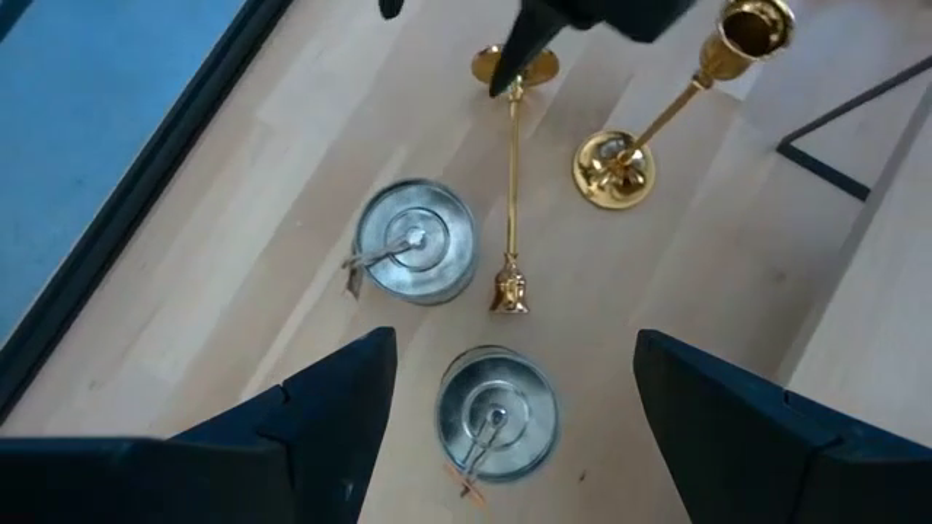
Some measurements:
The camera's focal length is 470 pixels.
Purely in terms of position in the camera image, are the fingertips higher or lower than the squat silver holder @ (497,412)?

Higher

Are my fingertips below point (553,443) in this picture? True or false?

False

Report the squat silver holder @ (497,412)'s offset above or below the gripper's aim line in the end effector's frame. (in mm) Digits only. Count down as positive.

122

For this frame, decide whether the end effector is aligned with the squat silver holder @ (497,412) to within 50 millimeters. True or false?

False

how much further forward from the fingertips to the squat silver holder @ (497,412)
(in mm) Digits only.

137

